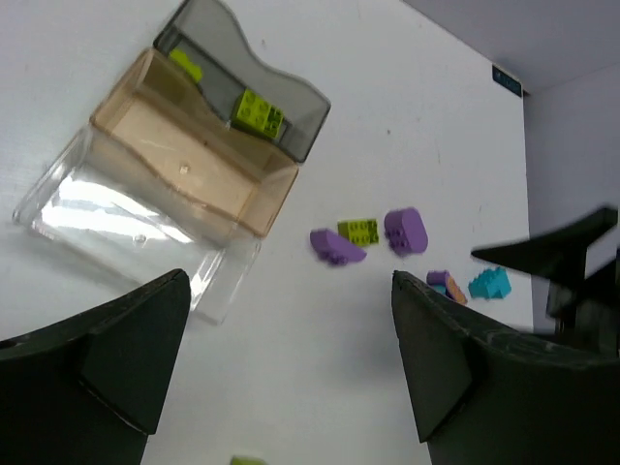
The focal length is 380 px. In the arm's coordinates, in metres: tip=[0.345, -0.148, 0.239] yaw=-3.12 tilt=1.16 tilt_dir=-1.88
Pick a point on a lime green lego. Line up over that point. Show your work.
Lime green lego: at (257, 115)
Where the gripper would land: (141, 289)
Error right in the image ≈ 0.092 m
Error up in the image ≈ 0.176 m
Image right, in the arm's axes = (cos(yaw), sin(yaw)) = (cos(-3.12), sin(-3.12)) = (-1.000, -0.022)
Image up, in the arm's axes = (-sin(yaw), cos(yaw)) = (0.022, -1.000)
Move = error right × image right + error up × image up = 0.092 × (-1.000, -0.022) + 0.176 × (0.022, -1.000) = (-0.088, -0.178) m
Goal = tip + move = (0.345, -0.148) + (-0.088, -0.178) = (0.257, -0.326) m
Length of the move = √((-0.088)² + (-0.178)²) = 0.199 m
Already lined up (within 0.02 m)? 0.199 ≥ 0.02, so no
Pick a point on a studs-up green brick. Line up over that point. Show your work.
Studs-up green brick: at (360, 232)
Where the gripper would land: (141, 289)
Error right in the image ≈ 0.239 m
Error up in the image ≈ 0.071 m
Image right, in the arm's axes = (cos(yaw), sin(yaw)) = (cos(-3.12), sin(-3.12)) = (-1.000, -0.022)
Image up, in the arm's axes = (-sin(yaw), cos(yaw)) = (0.022, -1.000)
Move = error right × image right + error up × image up = 0.239 × (-1.000, -0.022) + 0.071 × (0.022, -1.000) = (-0.237, -0.076) m
Goal = tip + move = (0.345, -0.148) + (-0.237, -0.076) = (0.108, -0.224) m
Length of the move = √((-0.237)² + (-0.076)²) = 0.249 m
Already lined up (within 0.02 m)? 0.249 ≥ 0.02, so no
